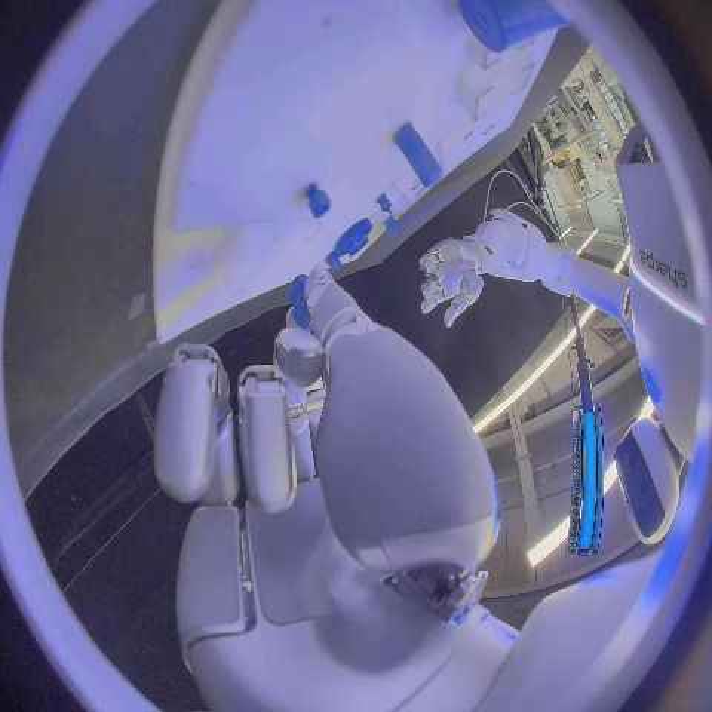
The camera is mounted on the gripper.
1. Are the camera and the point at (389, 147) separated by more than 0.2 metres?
No
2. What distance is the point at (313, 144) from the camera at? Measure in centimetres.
Roughly 7.3 centimetres
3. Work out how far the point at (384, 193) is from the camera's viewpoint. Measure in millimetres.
Roughly 215 millimetres
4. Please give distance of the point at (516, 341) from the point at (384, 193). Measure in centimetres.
Roughly 147.3 centimetres
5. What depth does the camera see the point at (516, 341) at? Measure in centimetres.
Roughly 113.3 centimetres
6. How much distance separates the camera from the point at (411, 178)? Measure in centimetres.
Roughly 19.8 centimetres
